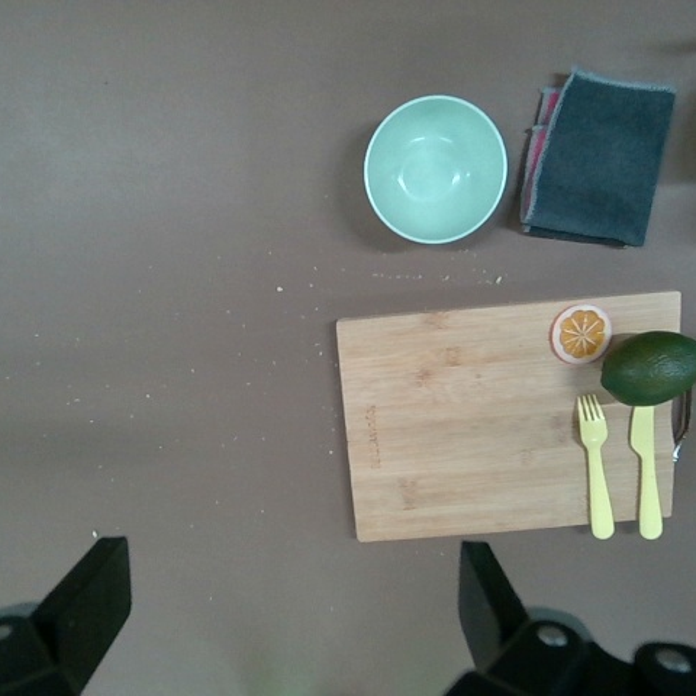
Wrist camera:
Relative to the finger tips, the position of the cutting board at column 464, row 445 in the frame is higher.
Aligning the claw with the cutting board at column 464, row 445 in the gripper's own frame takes 14.2 cm to the right and 8.1 cm down.
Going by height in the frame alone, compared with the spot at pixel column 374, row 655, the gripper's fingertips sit higher.
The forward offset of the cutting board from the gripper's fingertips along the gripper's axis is 38.9 cm.
